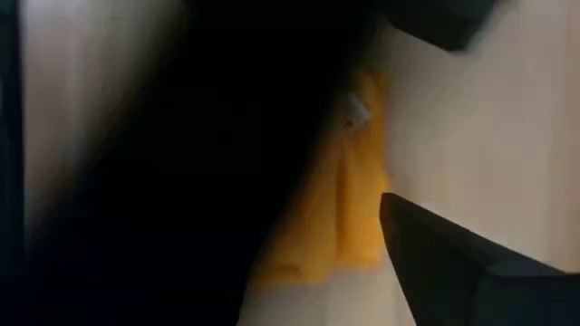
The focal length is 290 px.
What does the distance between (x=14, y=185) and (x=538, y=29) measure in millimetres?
413

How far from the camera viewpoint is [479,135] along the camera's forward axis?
193mm

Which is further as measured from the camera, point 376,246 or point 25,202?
point 25,202

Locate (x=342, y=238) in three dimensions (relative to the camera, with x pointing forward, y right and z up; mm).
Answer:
(200, 36, -51)

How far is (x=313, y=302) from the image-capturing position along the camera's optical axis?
215 millimetres

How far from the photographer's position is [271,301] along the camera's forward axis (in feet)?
0.723

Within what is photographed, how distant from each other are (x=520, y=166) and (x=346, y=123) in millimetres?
116

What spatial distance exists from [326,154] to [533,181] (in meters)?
0.135

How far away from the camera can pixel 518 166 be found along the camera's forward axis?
0.623ft

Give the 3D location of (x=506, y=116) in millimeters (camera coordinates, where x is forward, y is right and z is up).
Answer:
(190, 141, 31)

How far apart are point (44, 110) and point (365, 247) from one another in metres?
0.281

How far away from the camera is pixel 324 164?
0.203 m

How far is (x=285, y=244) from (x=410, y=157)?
0.106m

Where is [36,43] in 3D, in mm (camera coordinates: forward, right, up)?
(243, -211, 101)

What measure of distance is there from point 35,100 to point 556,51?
1.274 feet

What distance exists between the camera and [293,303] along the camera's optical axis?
0.218m

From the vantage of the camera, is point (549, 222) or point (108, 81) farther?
point (108, 81)

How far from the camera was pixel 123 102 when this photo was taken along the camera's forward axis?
22.8 cm

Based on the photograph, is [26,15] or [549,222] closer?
[549,222]

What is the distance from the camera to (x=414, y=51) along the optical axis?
0.197m

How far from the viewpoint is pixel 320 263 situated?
205 mm
